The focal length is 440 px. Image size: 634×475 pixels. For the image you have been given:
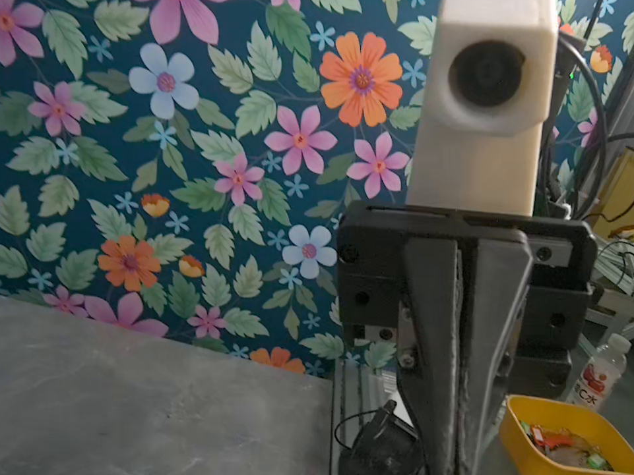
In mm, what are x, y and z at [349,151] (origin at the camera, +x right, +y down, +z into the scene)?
(55, -123, 701)

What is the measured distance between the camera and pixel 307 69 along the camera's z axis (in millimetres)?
672

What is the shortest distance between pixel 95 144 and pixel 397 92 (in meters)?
0.438

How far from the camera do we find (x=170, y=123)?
2.341 feet

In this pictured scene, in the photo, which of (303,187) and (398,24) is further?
(303,187)

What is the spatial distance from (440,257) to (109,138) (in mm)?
671

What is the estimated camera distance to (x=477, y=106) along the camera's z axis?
0.436 feet

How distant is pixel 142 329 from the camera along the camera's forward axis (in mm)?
817

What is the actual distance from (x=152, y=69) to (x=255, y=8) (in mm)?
164

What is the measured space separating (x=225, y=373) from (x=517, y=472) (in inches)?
18.93

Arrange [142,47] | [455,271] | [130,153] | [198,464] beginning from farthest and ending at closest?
[130,153], [142,47], [198,464], [455,271]

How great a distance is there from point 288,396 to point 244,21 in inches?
19.81

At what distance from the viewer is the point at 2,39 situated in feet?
2.292

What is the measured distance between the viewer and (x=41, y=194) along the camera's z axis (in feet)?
2.488

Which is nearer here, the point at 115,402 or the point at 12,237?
the point at 115,402

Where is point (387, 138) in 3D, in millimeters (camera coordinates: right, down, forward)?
(113, -141, 689)

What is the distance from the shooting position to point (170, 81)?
695 millimetres

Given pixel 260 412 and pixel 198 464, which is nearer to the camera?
pixel 198 464

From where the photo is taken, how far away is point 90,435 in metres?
0.549

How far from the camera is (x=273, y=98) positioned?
2.261ft

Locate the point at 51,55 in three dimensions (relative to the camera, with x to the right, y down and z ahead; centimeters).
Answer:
(-33.6, -22.2, 69.9)

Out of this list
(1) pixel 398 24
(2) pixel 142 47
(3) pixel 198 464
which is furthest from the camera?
(2) pixel 142 47

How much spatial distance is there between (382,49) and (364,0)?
6.1cm
